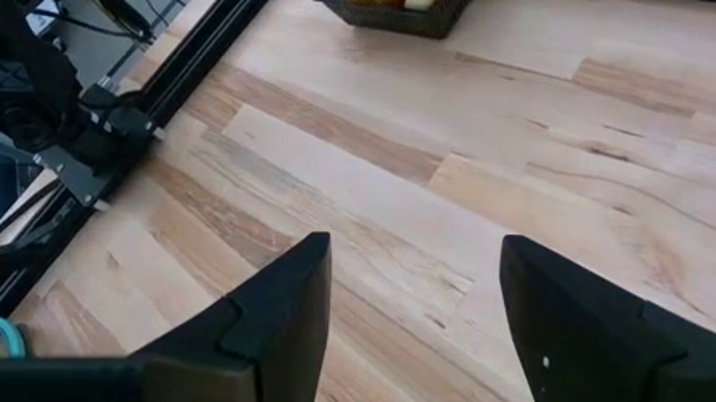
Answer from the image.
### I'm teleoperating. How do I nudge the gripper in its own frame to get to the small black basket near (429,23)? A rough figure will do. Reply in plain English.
Move 5 cm right, 1 cm up and 41 cm forward.

